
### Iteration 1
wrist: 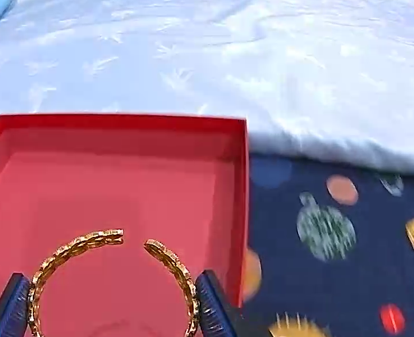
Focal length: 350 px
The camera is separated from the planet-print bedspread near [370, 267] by 0.25 m.

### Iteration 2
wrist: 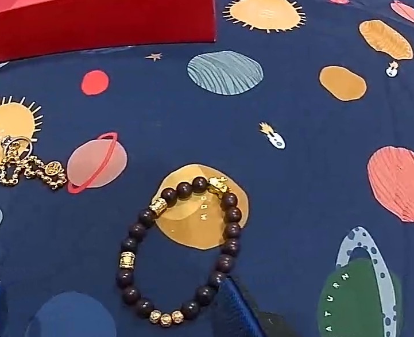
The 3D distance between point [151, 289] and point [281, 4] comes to 0.27 m.
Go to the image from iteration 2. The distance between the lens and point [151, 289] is 0.15 m.

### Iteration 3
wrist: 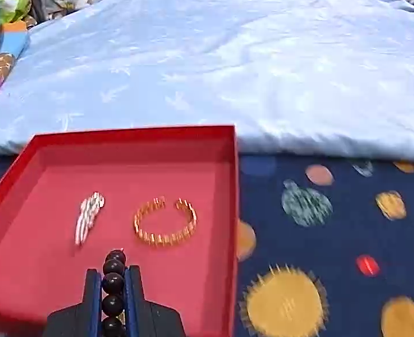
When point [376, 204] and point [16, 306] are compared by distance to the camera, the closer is point [16, 306].

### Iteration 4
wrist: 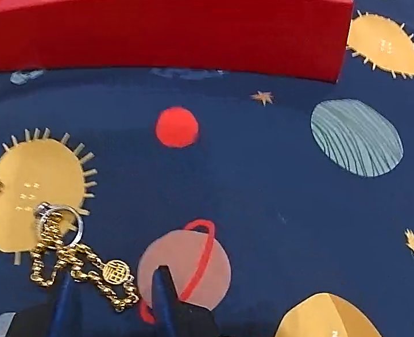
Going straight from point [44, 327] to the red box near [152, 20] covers 0.15 m.

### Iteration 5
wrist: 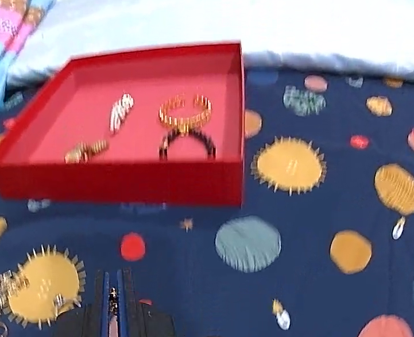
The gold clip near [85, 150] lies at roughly 0.35 m from the camera.
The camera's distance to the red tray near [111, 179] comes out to 0.28 m.
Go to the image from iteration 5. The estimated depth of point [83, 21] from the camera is 0.61 m.
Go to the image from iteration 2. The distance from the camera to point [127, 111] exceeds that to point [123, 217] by 0.05 m.
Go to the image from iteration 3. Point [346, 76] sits 0.52 m from the camera.
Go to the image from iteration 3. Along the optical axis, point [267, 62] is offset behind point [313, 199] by 0.20 m.
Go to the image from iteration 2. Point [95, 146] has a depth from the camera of 0.20 m.
